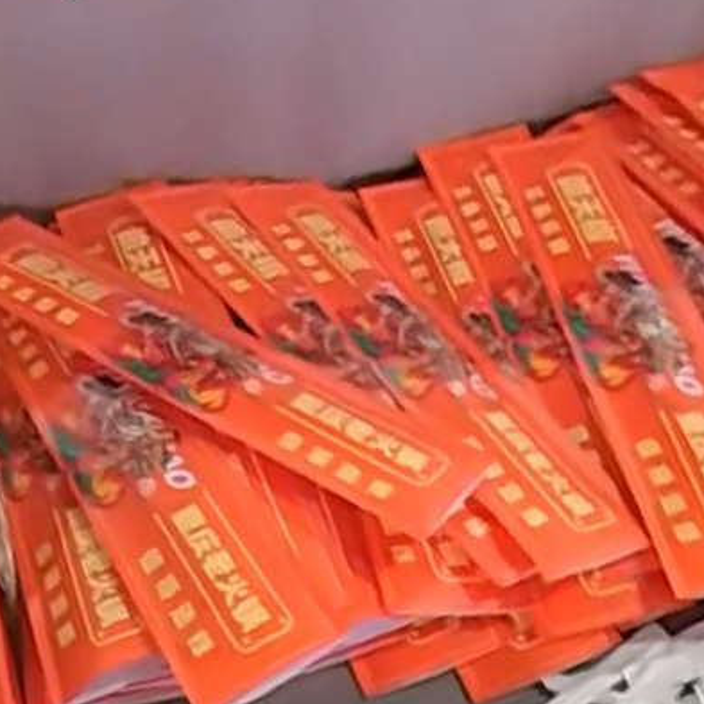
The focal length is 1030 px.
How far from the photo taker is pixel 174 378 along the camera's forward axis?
0.54 metres

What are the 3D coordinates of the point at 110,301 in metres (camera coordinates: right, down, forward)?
(-0.137, -0.028, 0.577)

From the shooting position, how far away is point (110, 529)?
48.8cm

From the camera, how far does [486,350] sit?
60.3 centimetres

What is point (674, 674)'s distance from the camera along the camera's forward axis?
48.9cm

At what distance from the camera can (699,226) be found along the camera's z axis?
0.64m

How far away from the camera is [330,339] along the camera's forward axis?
58.3cm

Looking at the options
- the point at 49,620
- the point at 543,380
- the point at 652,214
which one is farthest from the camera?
the point at 652,214

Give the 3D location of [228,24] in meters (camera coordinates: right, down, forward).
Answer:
(-0.076, -0.198, 0.637)

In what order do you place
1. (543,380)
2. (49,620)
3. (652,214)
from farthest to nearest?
(652,214)
(543,380)
(49,620)

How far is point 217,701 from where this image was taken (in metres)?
0.42

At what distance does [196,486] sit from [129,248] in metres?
0.20

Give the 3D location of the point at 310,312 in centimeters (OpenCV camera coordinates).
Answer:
(-2.4, -2.2, 59.8)

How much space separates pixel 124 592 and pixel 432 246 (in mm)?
308

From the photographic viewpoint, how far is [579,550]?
19.39 inches

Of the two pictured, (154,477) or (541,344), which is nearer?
(154,477)

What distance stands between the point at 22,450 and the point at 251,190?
23.3 cm

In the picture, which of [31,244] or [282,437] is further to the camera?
[31,244]

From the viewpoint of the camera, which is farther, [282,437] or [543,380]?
[543,380]

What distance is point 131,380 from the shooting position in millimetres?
541

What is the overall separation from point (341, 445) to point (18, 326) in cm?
21.0

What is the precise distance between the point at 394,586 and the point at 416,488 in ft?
0.16

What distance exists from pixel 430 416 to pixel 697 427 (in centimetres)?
13.3
